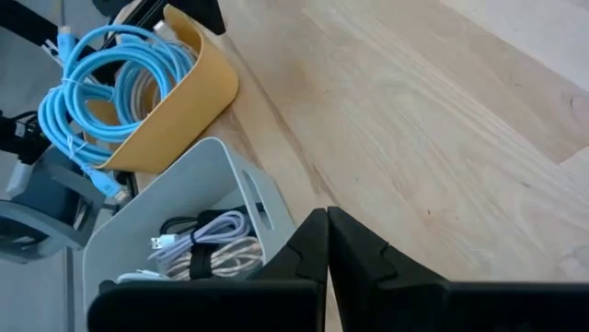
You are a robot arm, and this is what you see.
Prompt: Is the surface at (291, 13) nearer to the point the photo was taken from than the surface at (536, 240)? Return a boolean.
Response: false

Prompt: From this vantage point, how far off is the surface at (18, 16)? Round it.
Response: 18 inches

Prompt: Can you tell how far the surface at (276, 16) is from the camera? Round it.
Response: 15 inches

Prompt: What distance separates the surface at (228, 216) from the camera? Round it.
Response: 11 inches

